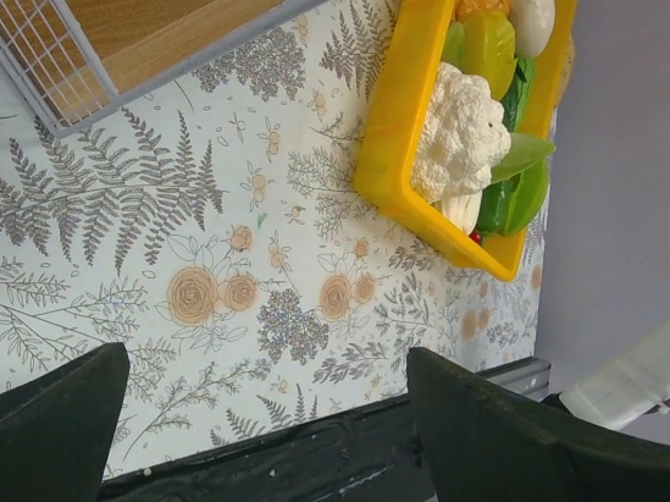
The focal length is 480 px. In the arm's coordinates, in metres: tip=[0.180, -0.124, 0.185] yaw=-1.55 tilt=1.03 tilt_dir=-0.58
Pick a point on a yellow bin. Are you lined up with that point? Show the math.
Yellow bin: at (383, 136)
Going straight down, the gripper lands at: (65, 308)
Gap right in the picture: about 0.248 m
Gap up in the picture: about 0.130 m
Picture right, in the arm's axes = (cos(yaw), sin(yaw)) = (cos(-1.55), sin(-1.55)) = (0.021, -1.000)
Picture up, in the arm's axes = (-sin(yaw), cos(yaw)) = (1.000, 0.021)
Move = gap right * picture right + gap up * picture up = 0.248 * (0.021, -1.000) + 0.130 * (1.000, 0.021) = (0.135, -0.245) m
Target = tip + move = (0.180, -0.124) + (0.135, -0.245) = (0.315, -0.369) m
Length of the move = sqrt(0.135^2 + (-0.245)^2) = 0.280 m
Lined up (within 0.02 m)? 0.280 >= 0.02, so no
